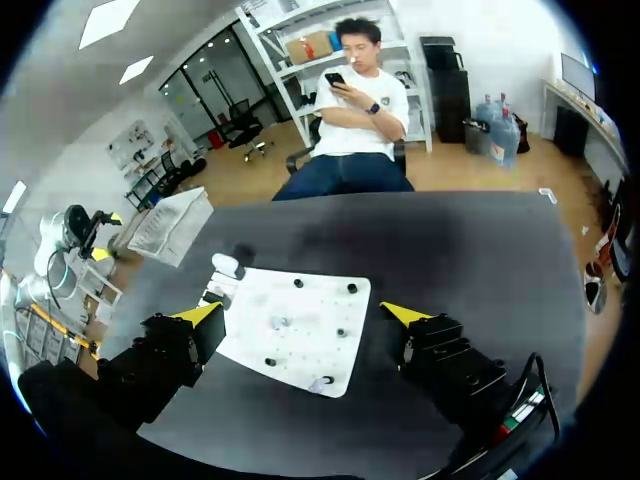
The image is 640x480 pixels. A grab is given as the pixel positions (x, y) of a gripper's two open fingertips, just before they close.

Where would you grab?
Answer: [[229, 254], [233, 285]]

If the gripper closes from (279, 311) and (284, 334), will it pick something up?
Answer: Yes

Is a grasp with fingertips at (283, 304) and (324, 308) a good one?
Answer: No

